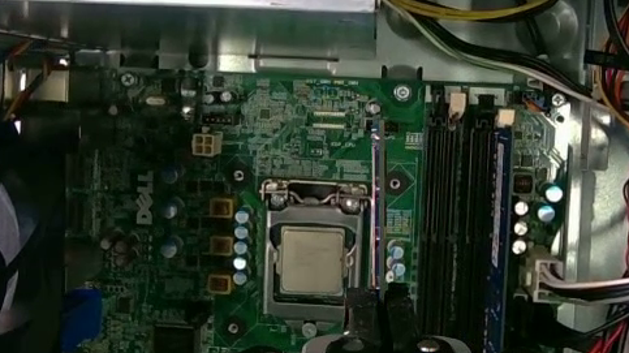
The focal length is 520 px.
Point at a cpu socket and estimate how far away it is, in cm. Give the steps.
Location: (315, 228)
Opposite edges: (307, 319), (317, 182)
Apparent span = √((317 − 307)² + (319 − 182)²) = 137 px
True span ≈ 6.5 cm
Distance from the camera = focal length × true span / apparent span = 520 × 6.5 / 137 = 24.7 cm
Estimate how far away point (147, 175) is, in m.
0.250
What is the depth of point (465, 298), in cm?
23.9
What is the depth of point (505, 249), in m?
0.214
